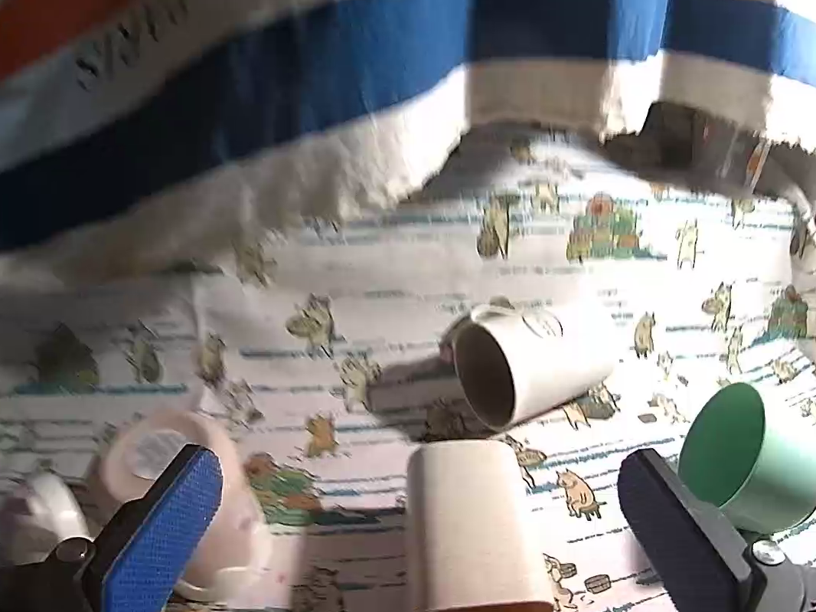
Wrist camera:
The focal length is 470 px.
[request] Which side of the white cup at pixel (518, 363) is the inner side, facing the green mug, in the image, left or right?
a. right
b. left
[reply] a
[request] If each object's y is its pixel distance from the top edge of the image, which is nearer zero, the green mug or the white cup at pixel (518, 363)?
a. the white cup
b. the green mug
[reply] a
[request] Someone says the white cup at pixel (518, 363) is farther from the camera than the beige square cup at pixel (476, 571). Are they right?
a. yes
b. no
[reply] a
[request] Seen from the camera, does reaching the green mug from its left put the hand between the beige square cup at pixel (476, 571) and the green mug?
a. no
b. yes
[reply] b
